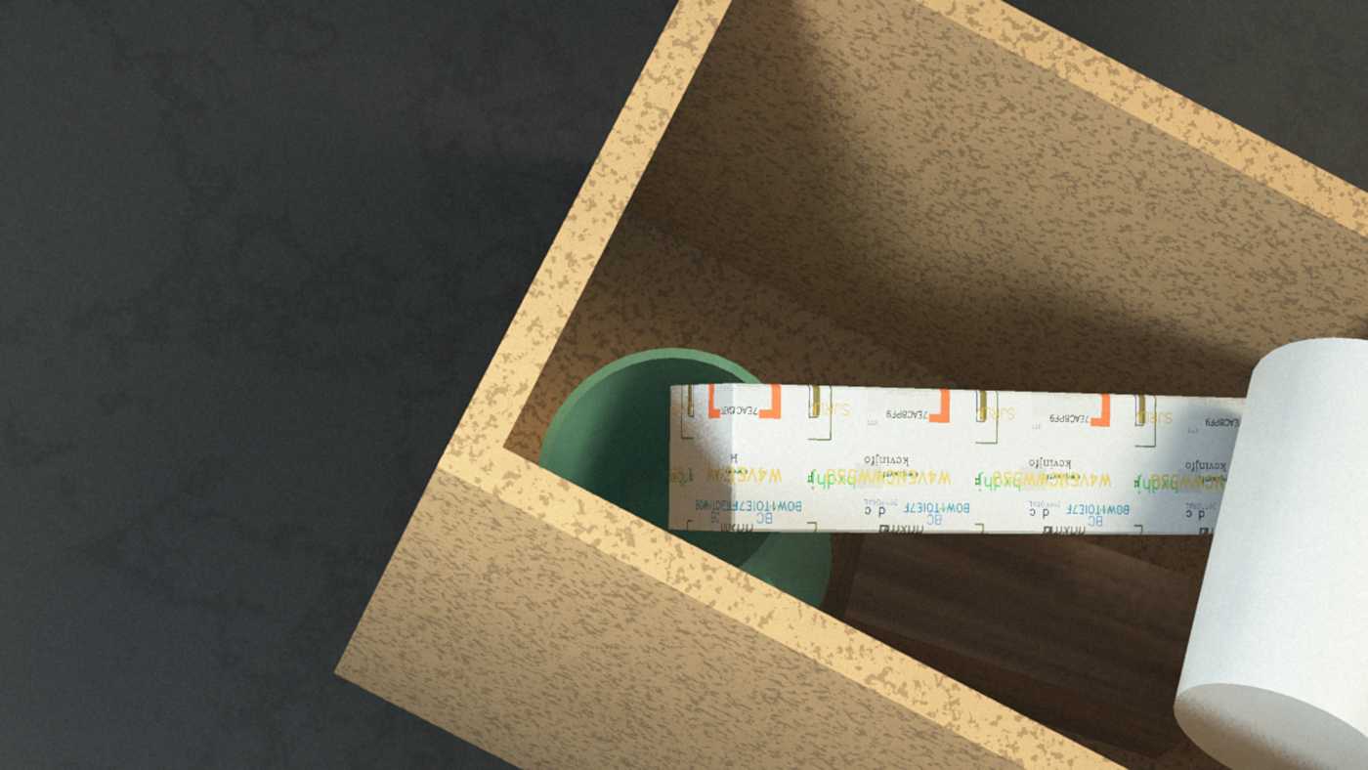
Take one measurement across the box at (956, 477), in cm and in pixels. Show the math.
Real span ≈ 4.0 cm
Edge pixels: (956, 533), (958, 390)
Apparent span = √((958 - 956)² + (533 - 390)²) = 143 px
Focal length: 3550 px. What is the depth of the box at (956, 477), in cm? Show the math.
Distance = focal length · real span / apparent span = 3550 · 4.0 / 143 = 99.3 cm
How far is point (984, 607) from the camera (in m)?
1.128
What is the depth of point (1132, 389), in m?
1.143
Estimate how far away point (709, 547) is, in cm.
112.0
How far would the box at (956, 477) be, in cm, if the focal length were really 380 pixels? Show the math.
Distance = focal length · real span / apparent span = 380 · 4.0 / 143 = 10.6 cm
